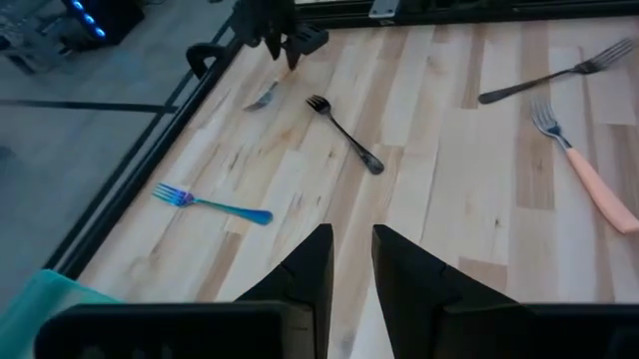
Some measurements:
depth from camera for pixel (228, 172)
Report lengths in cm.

50.5cm

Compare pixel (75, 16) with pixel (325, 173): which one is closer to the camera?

Pixel (325, 173)

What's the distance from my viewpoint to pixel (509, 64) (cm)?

49.0cm

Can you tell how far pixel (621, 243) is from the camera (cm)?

31.7cm

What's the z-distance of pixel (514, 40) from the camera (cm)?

51.6cm

